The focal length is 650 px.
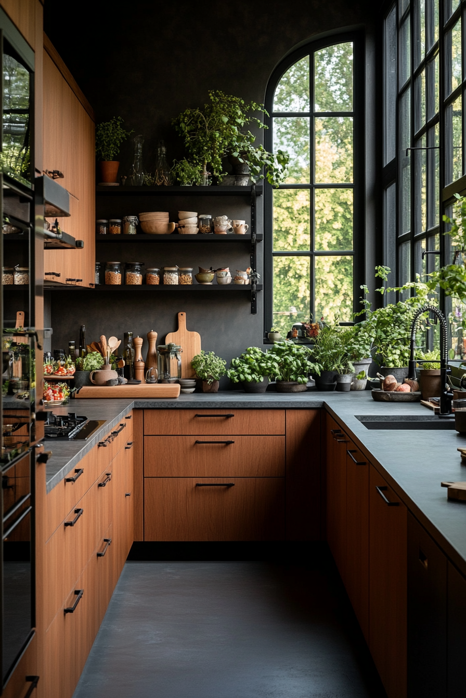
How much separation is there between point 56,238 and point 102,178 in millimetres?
2490

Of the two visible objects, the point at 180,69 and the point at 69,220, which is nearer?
the point at 69,220

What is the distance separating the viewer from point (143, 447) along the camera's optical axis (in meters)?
3.57

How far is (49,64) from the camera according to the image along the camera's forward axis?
2973 mm

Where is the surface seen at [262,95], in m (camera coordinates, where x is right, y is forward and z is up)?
(0.20, 4.25, 1.66)

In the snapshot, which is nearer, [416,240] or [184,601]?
[184,601]

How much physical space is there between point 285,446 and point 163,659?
137 cm

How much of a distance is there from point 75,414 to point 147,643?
105 centimetres

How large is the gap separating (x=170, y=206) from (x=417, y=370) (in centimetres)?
192

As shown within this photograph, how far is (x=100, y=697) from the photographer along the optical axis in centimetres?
225

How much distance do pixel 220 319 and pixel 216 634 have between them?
214 centimetres

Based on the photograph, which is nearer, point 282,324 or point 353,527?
point 353,527

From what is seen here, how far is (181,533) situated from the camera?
11.8 ft

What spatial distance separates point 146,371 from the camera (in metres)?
4.25

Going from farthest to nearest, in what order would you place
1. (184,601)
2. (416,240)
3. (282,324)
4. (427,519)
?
(282,324) > (416,240) > (184,601) > (427,519)

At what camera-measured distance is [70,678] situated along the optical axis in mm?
2061

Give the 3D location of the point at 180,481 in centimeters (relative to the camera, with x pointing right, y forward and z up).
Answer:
(-29, 358, -73)

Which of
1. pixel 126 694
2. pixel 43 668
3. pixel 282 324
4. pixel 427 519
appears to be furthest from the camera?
pixel 282 324

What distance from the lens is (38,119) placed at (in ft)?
5.56

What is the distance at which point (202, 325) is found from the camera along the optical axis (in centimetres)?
434

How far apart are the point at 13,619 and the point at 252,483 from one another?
7.24 feet

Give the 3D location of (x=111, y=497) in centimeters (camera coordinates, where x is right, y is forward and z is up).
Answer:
(-54, 288, -66)

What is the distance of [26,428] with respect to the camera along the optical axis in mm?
1571
